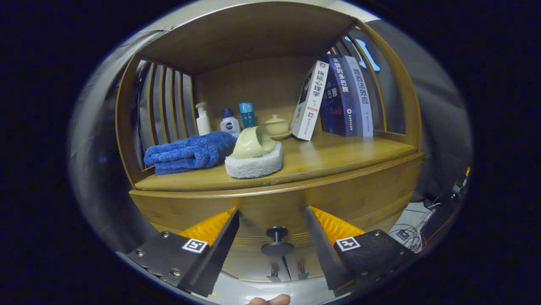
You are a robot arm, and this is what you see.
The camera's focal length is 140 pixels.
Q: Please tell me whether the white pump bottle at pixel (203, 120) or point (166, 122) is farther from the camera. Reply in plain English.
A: Between the white pump bottle at pixel (203, 120) and point (166, 122), the one lying at greater depth is the white pump bottle at pixel (203, 120).
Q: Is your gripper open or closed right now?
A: It's open.
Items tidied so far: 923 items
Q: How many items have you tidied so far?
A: I have tidied 923 items so far.
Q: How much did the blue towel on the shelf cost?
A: I can't tell the blue towel's price from the photo.
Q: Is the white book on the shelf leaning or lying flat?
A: Leaning.
